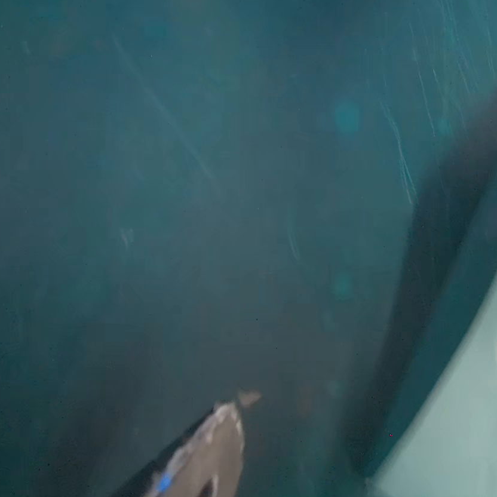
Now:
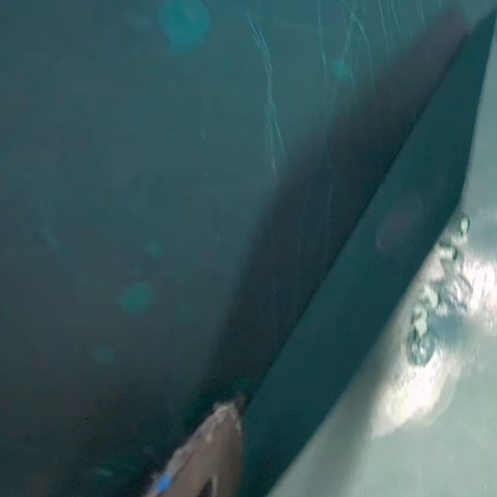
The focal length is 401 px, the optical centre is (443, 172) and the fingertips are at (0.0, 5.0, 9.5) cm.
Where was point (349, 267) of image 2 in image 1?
[465, 255]
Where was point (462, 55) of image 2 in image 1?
out of view
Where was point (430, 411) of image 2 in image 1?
out of view
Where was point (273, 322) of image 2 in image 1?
[422, 297]
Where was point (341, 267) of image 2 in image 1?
[461, 256]
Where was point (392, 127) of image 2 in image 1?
[485, 159]
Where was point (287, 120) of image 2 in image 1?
[413, 168]
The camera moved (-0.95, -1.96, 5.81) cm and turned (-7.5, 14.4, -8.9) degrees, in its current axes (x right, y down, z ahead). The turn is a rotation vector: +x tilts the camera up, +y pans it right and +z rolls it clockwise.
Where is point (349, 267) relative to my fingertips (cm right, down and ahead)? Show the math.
In image 1: (465, 255)
Lens distortion: small
Corrected for the turn = (465, 255) rotated by (7.5, -14.4, 8.9) degrees = (355, 197)
Parallax in y = 197 - 267 = -70 px
Pixels from centre = 197 - 172 = 25 px
Depth = (focal length · move down - pixels from centre · move ahead) / parallax = (401 · (-1.96) - 25 · 5.81) / (-70) = (-785.96 - 145.25) / (-70) = -931.21 / (-70) = 13.3 cm
Right of the camera ≈ -3.1 cm
Down from the camera ≈ 2.9 cm
From the fingertips = (right, down, depth) - fingertips = (-3.1, 2.9, 13.3) - (0.0, 5.0, 9.5) = (-3.1, -2.1, 3.8) cm
Would closing now pinch that exact spot? no
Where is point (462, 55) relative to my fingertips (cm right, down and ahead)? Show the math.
In image 1: out of view, so can't triangulate
Depth ≈ 18.8 cm
Right of the camera ≈ 0.9 cm
Down from the camera ≈ -5.1 cm
From the fingertips = (right, down, depth) - fingertips = (0.9, -5.1, 18.8) - (0.0, 5.0, 9.5) = (0.9, -10.1, 9.3) cm
Would closing now pinch that exact spot? no
